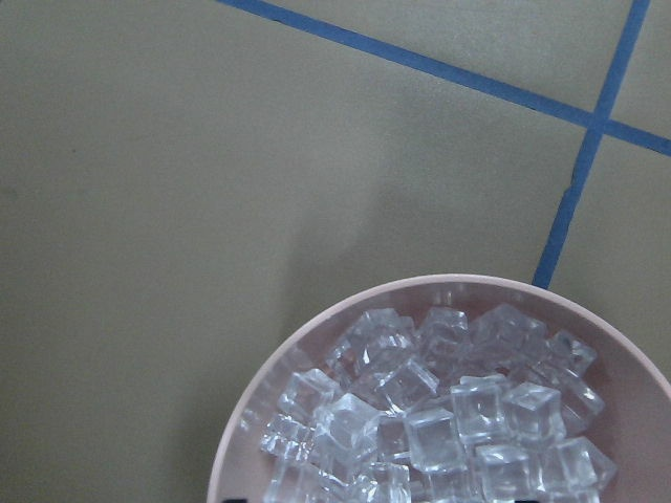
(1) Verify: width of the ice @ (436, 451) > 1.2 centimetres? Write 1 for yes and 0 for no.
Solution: 1
